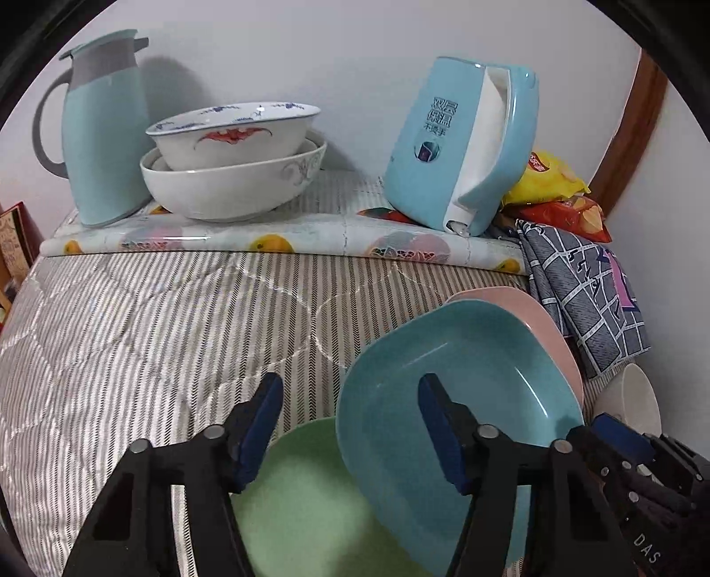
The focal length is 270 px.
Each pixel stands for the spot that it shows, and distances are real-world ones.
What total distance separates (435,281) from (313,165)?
15.6 centimetres

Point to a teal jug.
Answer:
(106, 132)

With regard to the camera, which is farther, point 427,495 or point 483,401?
point 483,401

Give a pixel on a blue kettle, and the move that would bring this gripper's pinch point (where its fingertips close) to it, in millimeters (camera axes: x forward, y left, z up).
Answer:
[461,147], offset (80, -106, 188)

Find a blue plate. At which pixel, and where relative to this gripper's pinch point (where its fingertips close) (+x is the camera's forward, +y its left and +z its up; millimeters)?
(479,391), offset (19, -80, -16)

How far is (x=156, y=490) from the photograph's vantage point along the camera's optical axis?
0.048 meters

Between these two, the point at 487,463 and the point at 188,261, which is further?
the point at 188,261

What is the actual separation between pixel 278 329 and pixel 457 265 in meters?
0.186

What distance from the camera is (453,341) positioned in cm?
15.8

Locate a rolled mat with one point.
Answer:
[275,239]

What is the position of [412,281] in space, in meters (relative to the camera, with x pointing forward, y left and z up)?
(0.245, -0.057, 0.025)

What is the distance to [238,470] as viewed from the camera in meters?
0.061

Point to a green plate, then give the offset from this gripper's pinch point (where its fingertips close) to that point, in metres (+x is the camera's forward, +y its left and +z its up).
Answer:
[301, 488], offset (-0.007, 0.026, -0.062)

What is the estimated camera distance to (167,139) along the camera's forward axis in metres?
0.152

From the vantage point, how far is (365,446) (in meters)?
0.116

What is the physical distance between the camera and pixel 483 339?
0.523ft

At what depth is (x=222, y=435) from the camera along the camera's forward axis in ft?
0.232

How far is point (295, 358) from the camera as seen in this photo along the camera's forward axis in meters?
0.182

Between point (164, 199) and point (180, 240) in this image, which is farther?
point (180, 240)

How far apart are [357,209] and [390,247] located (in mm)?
92

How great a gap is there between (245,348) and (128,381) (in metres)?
0.097

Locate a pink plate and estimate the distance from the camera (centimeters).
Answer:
(532, 310), 22.0 centimeters

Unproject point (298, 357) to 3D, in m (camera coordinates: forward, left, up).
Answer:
(0.183, 0.035, -0.033)
